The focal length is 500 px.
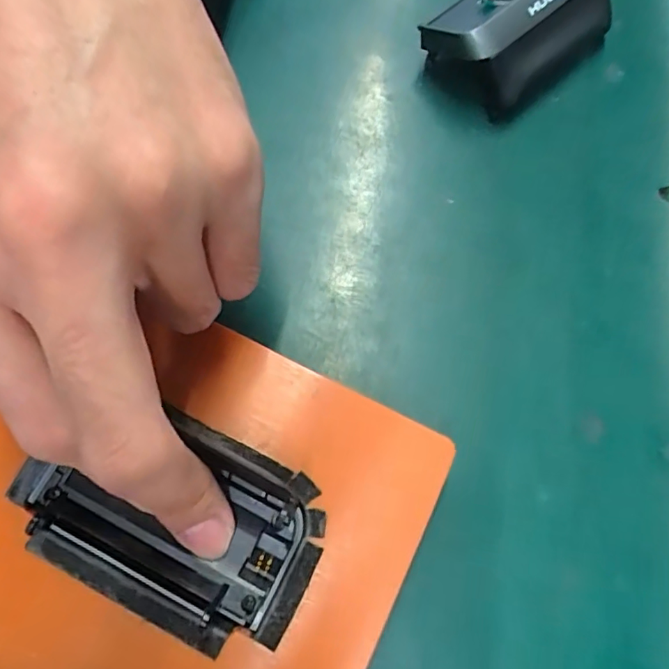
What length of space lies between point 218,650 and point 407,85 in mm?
214

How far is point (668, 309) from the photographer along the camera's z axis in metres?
0.173

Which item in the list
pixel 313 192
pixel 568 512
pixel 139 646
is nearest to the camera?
pixel 139 646

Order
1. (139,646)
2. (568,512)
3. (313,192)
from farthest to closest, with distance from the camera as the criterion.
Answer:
(313,192)
(568,512)
(139,646)

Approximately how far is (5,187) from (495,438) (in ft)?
0.496

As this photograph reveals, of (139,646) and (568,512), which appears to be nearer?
(139,646)

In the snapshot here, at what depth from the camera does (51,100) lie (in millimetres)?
98

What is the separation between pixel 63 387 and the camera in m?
0.104

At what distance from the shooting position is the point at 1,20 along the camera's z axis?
0.098 m

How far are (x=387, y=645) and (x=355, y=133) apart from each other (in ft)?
0.603

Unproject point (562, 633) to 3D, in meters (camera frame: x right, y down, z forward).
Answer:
(0.070, 0.092, 0.154)

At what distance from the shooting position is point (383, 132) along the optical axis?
20.2 centimetres

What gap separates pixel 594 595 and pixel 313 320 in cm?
12.7

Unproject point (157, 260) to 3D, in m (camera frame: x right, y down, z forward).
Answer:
(-0.041, -0.018, 0.119)

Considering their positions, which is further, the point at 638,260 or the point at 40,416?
the point at 638,260

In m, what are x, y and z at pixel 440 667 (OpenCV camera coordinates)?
(0.032, 0.100, 0.153)

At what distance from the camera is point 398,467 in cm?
15.2

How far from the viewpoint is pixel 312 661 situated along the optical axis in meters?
0.139

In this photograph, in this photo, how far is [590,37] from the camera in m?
0.201

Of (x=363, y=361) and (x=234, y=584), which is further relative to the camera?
(x=363, y=361)

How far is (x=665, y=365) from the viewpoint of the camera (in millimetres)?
169

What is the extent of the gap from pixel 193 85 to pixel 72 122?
1.08 inches

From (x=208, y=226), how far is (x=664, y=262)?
0.161 m
